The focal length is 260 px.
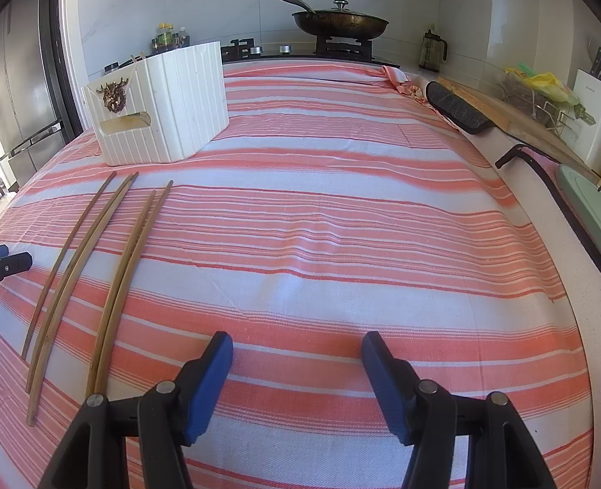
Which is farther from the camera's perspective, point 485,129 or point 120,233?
point 485,129

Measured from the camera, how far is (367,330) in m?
0.12

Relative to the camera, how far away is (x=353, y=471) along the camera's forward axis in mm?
74

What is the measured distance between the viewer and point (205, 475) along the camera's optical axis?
0.07 metres

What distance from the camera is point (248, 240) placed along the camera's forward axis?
16.6cm

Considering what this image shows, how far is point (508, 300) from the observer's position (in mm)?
127

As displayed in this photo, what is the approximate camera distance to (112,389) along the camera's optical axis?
92 millimetres

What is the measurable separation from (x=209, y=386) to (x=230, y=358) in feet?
0.09

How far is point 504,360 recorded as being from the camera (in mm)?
101

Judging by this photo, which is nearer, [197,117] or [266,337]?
[266,337]

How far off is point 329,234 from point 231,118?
10.74 inches

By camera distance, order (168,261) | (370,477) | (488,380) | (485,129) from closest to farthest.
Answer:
(370,477)
(488,380)
(168,261)
(485,129)

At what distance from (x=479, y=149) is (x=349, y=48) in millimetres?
648

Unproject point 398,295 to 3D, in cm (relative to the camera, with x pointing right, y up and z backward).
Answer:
(5.5, -2.8, -13.6)

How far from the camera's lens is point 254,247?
0.16 m

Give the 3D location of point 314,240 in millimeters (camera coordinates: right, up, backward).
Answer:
(9, 2, -165)

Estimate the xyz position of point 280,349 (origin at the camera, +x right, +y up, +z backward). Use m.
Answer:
(-0.010, -0.050, -0.116)

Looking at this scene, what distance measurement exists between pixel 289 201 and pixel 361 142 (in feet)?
0.44

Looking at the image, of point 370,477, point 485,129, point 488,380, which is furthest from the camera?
point 485,129

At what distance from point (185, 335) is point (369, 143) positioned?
256mm

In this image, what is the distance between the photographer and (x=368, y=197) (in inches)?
7.79

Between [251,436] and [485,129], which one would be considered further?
[485,129]

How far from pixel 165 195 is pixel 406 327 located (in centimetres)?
21.1
